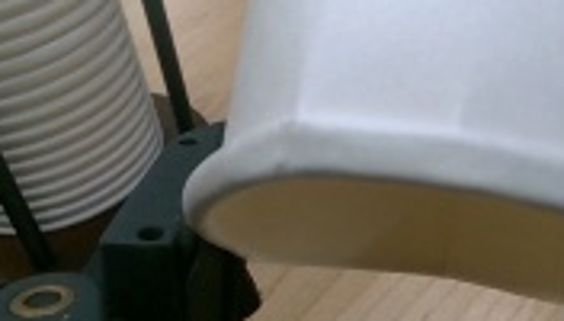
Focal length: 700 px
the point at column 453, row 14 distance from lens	64 millimetres
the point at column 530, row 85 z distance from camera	62 millimetres
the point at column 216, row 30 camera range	360 millimetres
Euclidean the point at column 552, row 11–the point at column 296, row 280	164 millimetres
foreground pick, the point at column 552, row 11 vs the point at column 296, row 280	the point at column 552, row 11
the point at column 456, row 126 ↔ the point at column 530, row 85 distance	8 millimetres
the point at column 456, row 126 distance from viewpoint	60 millimetres
